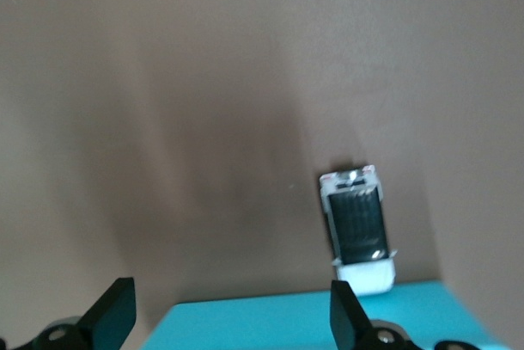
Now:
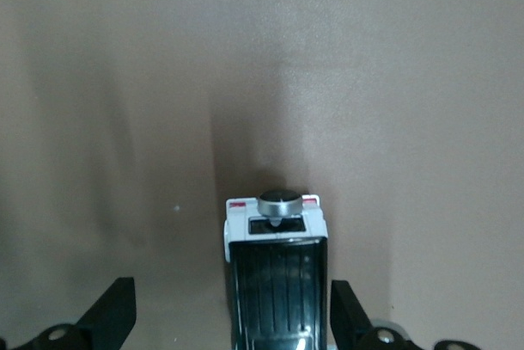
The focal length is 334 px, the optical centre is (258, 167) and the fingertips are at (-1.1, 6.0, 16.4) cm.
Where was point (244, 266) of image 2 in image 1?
[335, 206]
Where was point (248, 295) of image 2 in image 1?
[339, 222]
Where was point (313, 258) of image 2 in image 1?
[373, 197]
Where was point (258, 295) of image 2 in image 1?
[345, 221]
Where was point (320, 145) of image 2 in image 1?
[370, 137]
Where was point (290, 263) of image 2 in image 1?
[360, 201]
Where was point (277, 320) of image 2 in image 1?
[357, 234]
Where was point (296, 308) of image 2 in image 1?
[367, 227]
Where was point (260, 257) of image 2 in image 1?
[343, 200]
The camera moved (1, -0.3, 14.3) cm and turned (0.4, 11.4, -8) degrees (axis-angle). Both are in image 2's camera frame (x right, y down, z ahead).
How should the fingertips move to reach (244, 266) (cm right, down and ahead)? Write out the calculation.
Same point in image 1: (335, 206)
Lens distortion: small
With the camera's turn undone = (335, 206) rotated by (-0.4, -11.4, 8) degrees = (261, 213)
Shift in y = 213 - 266 = -53 px
Pixels from centre = 213 - 167 = 46 px
Depth = (focal length * move down - pixels from centre * move ahead) / shift = (334 * (-0.3) - 46 * 14.3) / (-53) = (-100.2 - 657.8) / (-53) = -758 / (-53) = 14.3 cm
Right of the camera = (x - centre x) * depth / focal length = (244 - 258) * 14.3 / 334 = -0.6 cm
Down from the camera = (y - centre y) * depth / focal length = (266 - 167) * 14.3 / 334 = 4.2 cm
From the fingertips = (right, down, depth) - fingertips = (-0.6, 4.2, 14.3) - (-1.1, 6.0, 16.4) = (0.5, -1.8, -2.1) cm
Between the fingers? no
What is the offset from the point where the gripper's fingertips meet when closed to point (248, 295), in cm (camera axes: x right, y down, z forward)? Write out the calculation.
Same point in image 1: (339, 222)
Lens distortion: small
With the camera's turn undone = (339, 222) rotated by (-0.4, -11.4, 8) degrees = (263, 229)
Shift in y = 229 - 295 = -66 px
Pixels from centre = 229 - 167 = 62 px
Depth = (focal length * move down - pixels from centre * move ahead) / shift = (334 * (-0.3) - 62 * 14.3) / (-66) = (-100.2 - 886.6) / (-66) = -986.8 / (-66) = 15.0 cm
Right of the camera = (x - centre x) * depth / focal length = (248 - 258) * 15.0 / 334 = -0.4 cm
Down from the camera = (y - centre y) * depth / focal length = (295 - 167) * 15.0 / 334 = 5.7 cm
From the fingertips = (right, down, depth) - fingertips = (-0.4, 5.7, 15.0) - (-1.1, 6.0, 16.4) = (0.7, -0.3, -1.4) cm
Between the fingers? yes
